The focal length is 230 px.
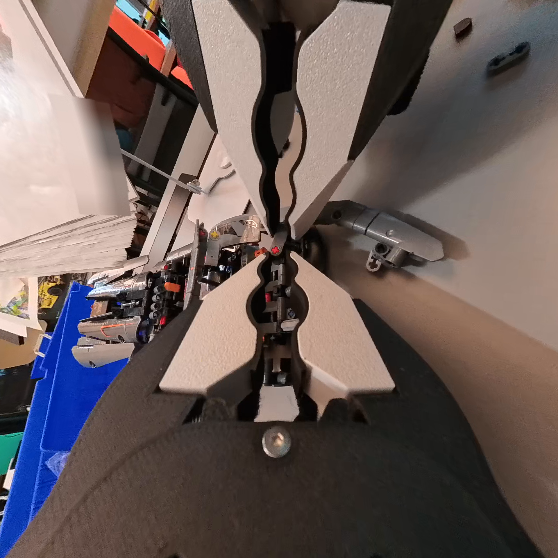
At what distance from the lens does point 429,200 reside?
0.129 metres

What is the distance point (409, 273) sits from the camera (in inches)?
5.00

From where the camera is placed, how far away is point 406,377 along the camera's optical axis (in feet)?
0.216

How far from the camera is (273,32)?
0.084 metres

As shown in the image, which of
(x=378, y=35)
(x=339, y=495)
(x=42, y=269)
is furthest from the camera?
(x=42, y=269)

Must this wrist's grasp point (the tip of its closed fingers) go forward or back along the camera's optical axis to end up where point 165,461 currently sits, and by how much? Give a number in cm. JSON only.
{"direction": "back", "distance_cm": 10.5}

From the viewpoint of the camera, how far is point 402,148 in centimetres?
14.7

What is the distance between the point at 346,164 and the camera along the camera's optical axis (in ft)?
0.311

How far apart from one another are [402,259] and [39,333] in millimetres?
2178

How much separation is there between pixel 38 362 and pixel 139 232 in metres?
1.116

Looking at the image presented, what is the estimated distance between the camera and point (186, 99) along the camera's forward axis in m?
1.071

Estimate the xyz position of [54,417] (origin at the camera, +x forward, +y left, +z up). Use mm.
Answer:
(233, 223, -138)

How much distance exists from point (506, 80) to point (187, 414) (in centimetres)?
19.9

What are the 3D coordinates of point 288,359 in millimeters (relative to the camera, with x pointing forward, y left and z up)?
(140, -6, -48)

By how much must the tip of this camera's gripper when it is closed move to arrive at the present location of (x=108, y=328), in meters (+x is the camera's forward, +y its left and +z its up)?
(0.082, 0.170, -0.065)

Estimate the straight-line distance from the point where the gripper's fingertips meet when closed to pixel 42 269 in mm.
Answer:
203

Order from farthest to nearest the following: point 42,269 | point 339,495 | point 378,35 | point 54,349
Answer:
point 54,349, point 42,269, point 378,35, point 339,495

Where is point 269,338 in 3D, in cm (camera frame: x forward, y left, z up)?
(14.1, 0.6, -3.6)

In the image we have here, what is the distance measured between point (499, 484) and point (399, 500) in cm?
8.6

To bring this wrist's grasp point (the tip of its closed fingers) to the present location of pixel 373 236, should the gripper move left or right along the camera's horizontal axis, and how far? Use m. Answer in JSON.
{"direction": "right", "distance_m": 0.051}

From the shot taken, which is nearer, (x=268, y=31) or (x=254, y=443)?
(x=254, y=443)

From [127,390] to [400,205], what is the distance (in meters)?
0.155

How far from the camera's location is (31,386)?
2.253m

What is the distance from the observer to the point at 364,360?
0.231 ft

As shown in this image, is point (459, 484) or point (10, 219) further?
point (10, 219)

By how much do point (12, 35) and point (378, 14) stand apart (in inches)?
7.15
